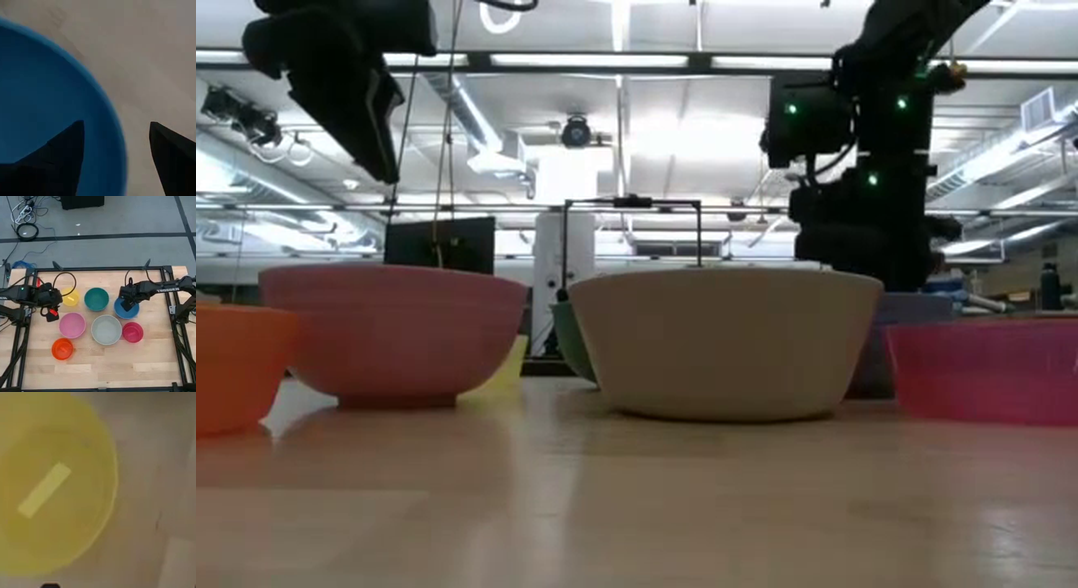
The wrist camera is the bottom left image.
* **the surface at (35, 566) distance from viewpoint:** 27.1 cm.
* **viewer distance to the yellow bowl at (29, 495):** 30.2 cm.
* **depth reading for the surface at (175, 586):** 27.1 cm.
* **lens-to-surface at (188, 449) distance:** 28.5 cm.
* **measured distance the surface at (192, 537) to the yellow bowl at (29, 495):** 11.7 cm.
